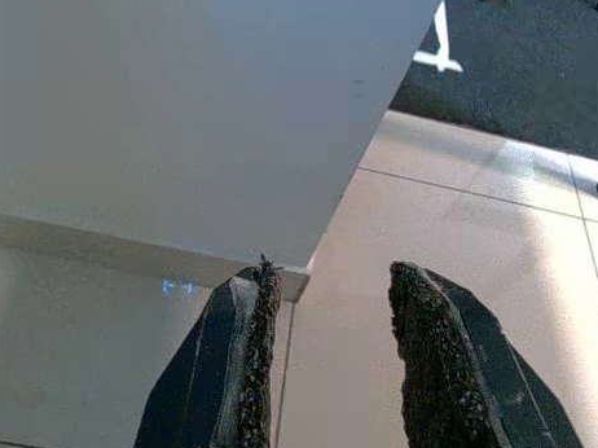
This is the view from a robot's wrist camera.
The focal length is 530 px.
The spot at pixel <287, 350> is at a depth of 0.855 meters.
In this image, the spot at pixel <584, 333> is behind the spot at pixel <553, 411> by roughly 0.946 meters.
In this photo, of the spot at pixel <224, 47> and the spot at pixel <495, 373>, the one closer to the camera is the spot at pixel <495, 373>.
